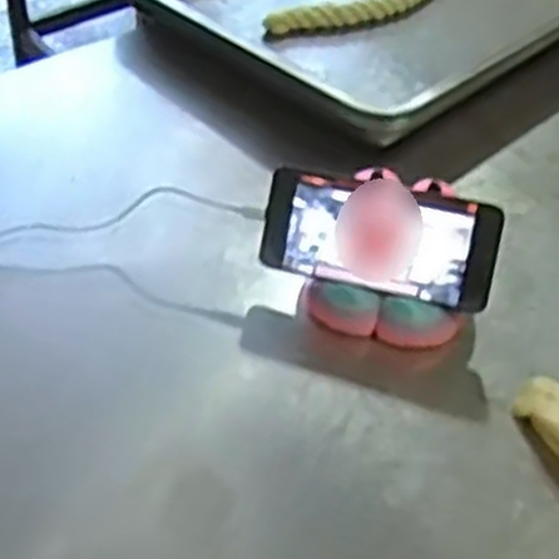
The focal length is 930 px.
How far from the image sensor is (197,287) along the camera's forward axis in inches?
27.51

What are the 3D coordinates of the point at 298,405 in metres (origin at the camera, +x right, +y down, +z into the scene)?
(0.013, 0.083, 0.636)

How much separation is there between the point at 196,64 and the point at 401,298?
0.391m

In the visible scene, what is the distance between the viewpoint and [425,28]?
3.222 feet

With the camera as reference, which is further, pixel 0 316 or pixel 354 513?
pixel 0 316

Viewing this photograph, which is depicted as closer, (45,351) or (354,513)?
(354,513)

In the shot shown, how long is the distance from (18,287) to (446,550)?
1.120 feet

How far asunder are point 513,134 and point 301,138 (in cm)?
19.7

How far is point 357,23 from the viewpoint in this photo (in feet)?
3.184

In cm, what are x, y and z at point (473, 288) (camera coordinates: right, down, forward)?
(13.3, 0.5, 65.3)

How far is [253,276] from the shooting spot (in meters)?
0.704

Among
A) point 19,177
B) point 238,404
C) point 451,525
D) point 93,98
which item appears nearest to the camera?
point 451,525

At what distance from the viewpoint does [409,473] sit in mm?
598

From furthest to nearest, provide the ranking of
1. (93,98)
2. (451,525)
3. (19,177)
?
(93,98)
(19,177)
(451,525)

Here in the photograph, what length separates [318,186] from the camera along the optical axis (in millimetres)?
667

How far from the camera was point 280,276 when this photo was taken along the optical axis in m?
0.702

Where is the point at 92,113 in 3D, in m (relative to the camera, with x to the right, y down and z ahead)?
(-0.175, -0.154, 0.849)

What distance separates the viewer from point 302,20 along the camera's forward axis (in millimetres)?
951

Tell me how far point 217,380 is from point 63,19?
5.955ft

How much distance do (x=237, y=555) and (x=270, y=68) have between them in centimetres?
45.2

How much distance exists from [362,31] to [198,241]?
382mm

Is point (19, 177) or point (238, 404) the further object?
point (19, 177)

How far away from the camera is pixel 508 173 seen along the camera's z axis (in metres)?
0.813
